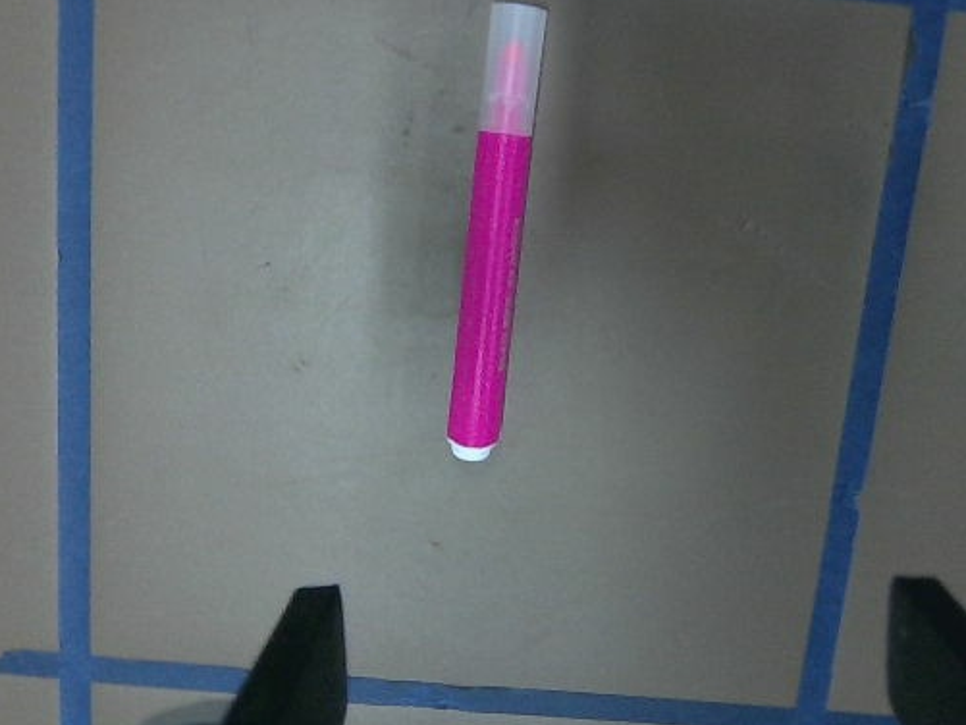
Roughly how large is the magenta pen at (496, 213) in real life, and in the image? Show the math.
Actual size ≈ 13.9 cm
Opposite edges: (470, 460), (519, 4)
Apparent size = √((519 − 470)² + (460 − 4)²) = 459 px
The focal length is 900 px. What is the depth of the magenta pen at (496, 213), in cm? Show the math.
Depth = focal length × actual size ÷ apparent size = 900 × 13.9 ÷ 459 = 27.3 cm
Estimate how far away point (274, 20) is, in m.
0.256
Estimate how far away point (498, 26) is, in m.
0.256
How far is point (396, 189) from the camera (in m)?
0.268
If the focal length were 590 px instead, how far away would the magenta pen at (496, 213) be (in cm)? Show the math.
Depth = focal length × actual size ÷ apparent size = 590 × 13.9 ÷ 459 = 17.9 cm
